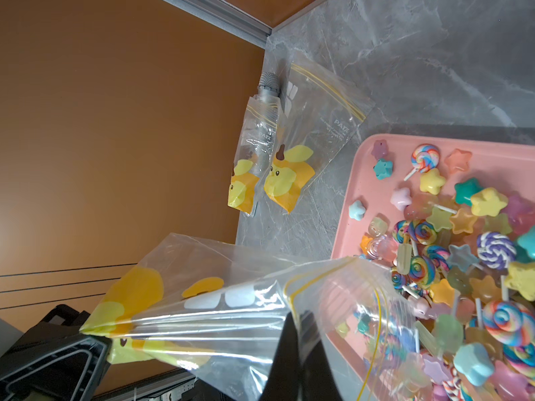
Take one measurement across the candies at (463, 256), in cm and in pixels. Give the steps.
Actual size ≈ 2.1 cm
Edge pixels: (461, 271), (465, 244)
Apparent size = √((465 − 461)² + (271 − 244)²) = 27 px
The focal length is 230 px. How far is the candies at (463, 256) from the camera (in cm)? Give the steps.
Distance = focal length × actual size ÷ apparent size = 230 × 2.1 ÷ 27 = 17.9 cm
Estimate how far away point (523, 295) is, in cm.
15.0
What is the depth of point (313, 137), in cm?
33.2
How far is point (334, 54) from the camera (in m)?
0.362
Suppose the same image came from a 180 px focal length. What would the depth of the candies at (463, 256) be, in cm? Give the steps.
Distance = focal length × actual size ÷ apparent size = 180 × 2.1 ÷ 27 = 14.0 cm
